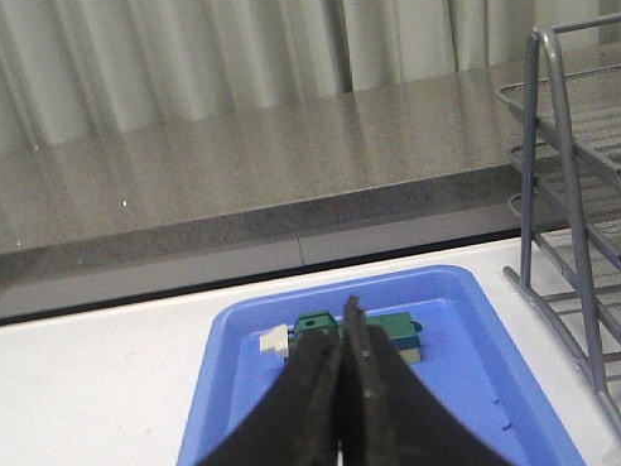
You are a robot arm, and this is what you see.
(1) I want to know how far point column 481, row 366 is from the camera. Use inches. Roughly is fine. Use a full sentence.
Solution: Point column 481, row 366 has a depth from the camera of 20 in.
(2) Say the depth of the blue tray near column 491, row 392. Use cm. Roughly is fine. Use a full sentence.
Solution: Relative to the camera, the blue tray near column 491, row 392 sits at a depth of 49 cm.
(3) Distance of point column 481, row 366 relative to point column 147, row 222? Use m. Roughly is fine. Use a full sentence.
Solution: The distance from point column 147, row 222 to point column 481, row 366 is 0.42 m.
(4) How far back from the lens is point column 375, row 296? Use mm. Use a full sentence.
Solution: Along the camera's viewing axis, point column 375, row 296 is 632 mm out.
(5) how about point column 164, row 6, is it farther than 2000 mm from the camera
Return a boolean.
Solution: false
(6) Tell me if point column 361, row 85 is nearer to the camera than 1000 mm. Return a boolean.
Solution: false
